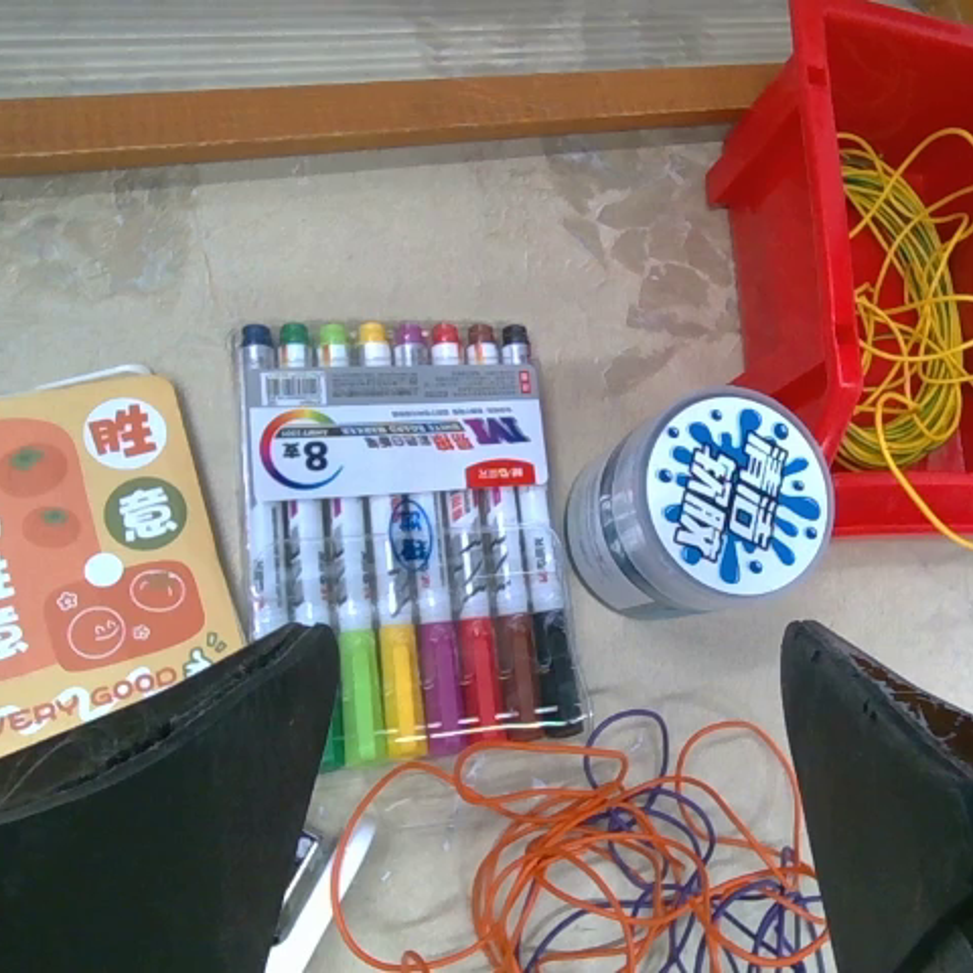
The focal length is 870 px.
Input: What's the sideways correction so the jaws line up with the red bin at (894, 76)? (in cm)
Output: 11.6 centimeters to the right
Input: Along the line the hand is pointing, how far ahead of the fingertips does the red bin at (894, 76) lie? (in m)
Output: approximately 0.246 meters
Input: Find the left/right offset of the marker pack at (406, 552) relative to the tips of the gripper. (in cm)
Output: 5.3 centimeters to the left
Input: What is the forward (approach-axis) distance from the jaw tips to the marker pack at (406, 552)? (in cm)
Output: approximately 9.0 centimeters
